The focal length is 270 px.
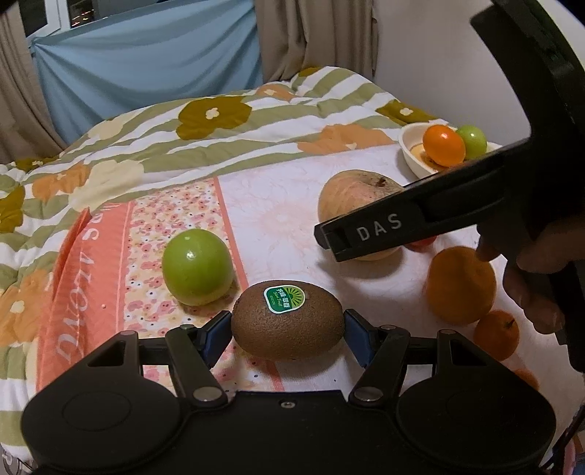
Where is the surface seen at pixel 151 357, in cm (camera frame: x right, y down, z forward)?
(-5.3, 4.0, 9.1)

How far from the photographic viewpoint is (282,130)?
0.744 m

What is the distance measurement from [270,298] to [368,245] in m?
0.054

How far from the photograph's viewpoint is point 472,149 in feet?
0.981

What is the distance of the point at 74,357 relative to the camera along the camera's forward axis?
141 mm

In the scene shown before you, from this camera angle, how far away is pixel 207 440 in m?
0.045

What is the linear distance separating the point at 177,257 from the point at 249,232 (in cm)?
8.9

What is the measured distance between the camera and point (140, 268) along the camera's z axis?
0.224 meters

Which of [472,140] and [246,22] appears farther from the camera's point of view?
[246,22]

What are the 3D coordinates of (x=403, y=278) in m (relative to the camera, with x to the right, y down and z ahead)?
(0.093, 0.020, 0.208)

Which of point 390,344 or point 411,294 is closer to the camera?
point 390,344

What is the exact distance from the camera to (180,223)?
0.854 ft

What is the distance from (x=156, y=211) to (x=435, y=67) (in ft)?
4.177

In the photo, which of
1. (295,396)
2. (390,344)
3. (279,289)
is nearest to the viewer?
(295,396)

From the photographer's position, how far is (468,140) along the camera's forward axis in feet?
0.975

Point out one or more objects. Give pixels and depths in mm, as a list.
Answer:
- brown kiwi (289, 334): 126 mm
- apple (351, 194): 176 mm
- small mandarin (495, 334): 141 mm

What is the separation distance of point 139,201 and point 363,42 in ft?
4.808

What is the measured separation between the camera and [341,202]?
0.177 m
